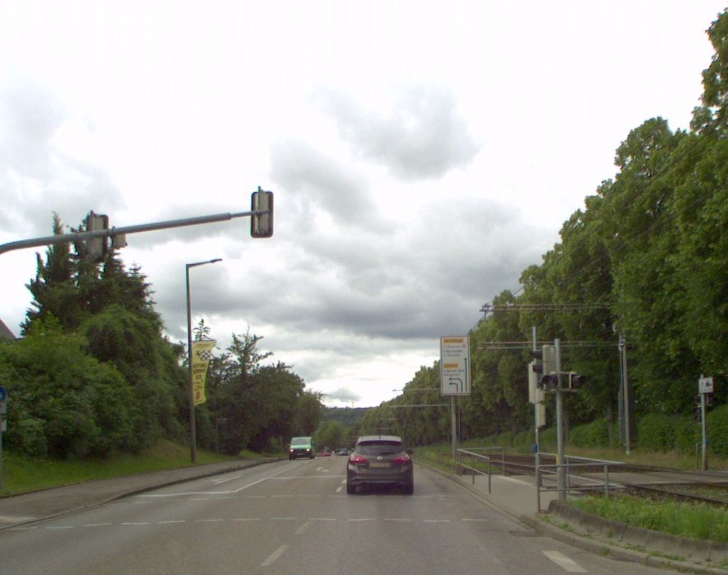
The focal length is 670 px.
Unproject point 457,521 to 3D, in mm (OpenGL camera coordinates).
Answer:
(1729, -4170, -11561)

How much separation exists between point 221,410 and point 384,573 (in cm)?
4548

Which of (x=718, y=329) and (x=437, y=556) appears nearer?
(x=437, y=556)

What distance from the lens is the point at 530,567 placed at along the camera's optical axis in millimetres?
7241

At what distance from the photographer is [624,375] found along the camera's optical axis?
3422cm

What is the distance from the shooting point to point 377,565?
726cm

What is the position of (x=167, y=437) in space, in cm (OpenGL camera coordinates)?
(-1189, -901, -3982)

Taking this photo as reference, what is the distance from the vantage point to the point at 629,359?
34.2 meters

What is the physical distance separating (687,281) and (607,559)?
75.3 feet

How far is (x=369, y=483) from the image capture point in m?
16.1

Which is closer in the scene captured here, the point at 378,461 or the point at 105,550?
the point at 105,550

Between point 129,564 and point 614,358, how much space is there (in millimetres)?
34124

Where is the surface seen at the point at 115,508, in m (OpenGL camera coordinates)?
(-5.82, -5.09, -15.07)

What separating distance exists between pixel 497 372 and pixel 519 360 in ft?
29.1

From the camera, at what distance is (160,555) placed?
8.28 meters

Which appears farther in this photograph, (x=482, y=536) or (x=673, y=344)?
(x=673, y=344)

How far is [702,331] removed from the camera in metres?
23.9

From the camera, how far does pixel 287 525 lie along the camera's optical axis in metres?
10.9

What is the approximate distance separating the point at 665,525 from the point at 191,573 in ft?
19.5

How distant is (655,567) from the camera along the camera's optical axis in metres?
7.22

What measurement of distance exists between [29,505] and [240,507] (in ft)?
18.2

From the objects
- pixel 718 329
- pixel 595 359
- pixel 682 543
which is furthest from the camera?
pixel 595 359

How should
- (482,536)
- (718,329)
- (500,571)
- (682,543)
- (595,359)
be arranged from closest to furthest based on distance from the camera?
(500,571) < (682,543) < (482,536) < (718,329) < (595,359)
